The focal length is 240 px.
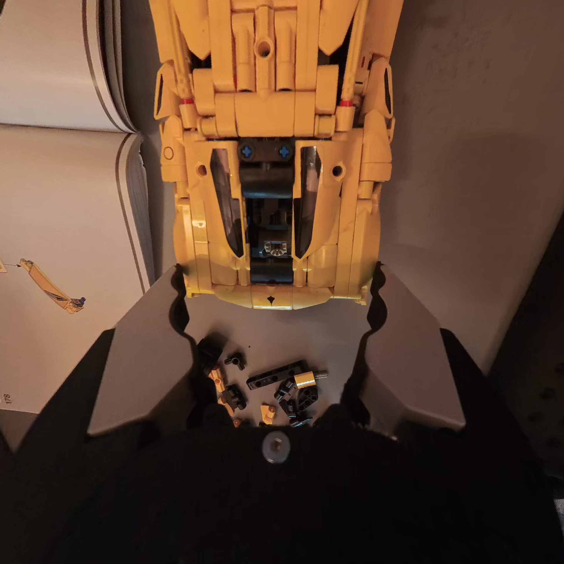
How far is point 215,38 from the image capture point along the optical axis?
8.9 cm

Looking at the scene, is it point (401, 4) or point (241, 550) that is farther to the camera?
point (401, 4)

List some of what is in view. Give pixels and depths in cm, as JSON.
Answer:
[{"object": "grey table", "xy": [457, 152], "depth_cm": 15.0}, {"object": "dark mat", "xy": [543, 305], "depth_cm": 16.3}, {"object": "yellow Lego car", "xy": [274, 152], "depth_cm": 10.3}, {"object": "open instruction booklet", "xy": [61, 213], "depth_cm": 16.8}]

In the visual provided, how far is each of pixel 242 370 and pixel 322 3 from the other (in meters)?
0.221

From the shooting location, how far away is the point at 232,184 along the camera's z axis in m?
0.109

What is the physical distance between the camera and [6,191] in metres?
0.164

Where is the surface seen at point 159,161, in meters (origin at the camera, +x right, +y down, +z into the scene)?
(-0.087, -0.085, 0.167)

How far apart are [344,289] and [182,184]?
0.334ft

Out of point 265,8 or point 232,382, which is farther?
point 232,382

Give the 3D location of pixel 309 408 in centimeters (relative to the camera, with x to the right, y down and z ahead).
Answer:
(2.6, 11.9, 22.1)

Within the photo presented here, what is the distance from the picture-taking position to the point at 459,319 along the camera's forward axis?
0.184 metres

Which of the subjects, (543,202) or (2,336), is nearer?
(543,202)

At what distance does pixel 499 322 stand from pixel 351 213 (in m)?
0.160

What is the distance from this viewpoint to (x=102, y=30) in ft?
0.432

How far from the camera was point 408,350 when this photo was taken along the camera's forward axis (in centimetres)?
7.6

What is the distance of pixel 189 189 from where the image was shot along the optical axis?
0.118 metres

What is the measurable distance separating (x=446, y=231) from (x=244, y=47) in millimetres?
158

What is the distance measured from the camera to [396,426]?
0.206 feet
